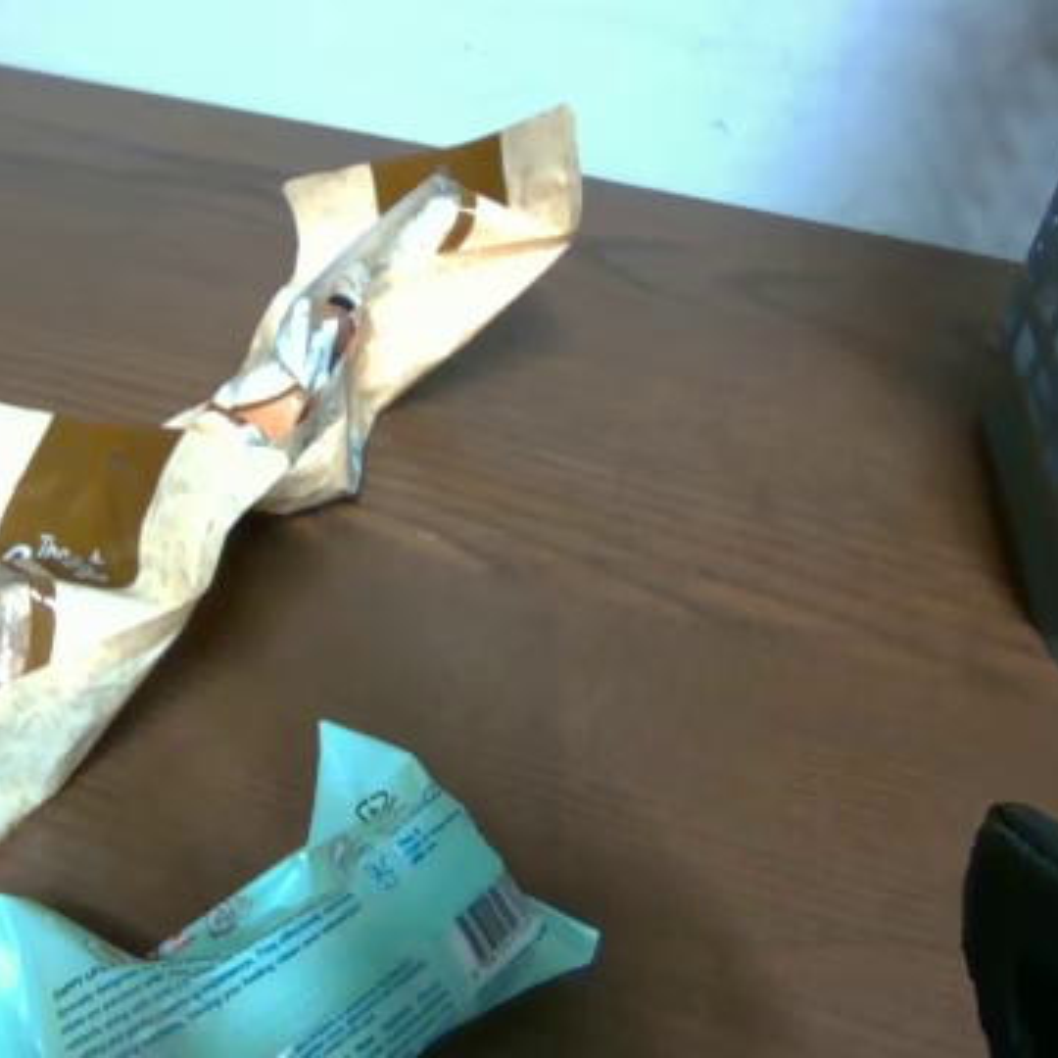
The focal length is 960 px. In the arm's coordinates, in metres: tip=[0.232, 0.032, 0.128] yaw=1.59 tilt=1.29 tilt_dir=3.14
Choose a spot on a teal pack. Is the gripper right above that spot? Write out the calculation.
Teal pack: at (380, 938)
Going straight down, the gripper lands: below the picture
Offset right in the picture ≈ 0.003 m
Offset up in the picture ≈ 0.037 m
Picture right, in the arm's axes = (cos(yaw), sin(yaw)) = (cos(1.59), sin(1.59)) = (-0.019, 1.000)
Picture up, in the arm's axes = (-sin(yaw), cos(yaw)) = (-1.000, -0.019)
Move = offset right × picture right + offset up × picture up = 0.003 × (-0.019, 1.000) + 0.037 × (-1.000, -0.019) = (-0.037, 0.002) m
Target = tip + move = (0.232, 0.032) + (-0.037, 0.002) = (0.195, 0.034) m
Distance to move = √((-0.037)² + 0.002²) = 0.037 m
Lined up (within 0.02 m)? 0.037 ≥ 0.02, so no
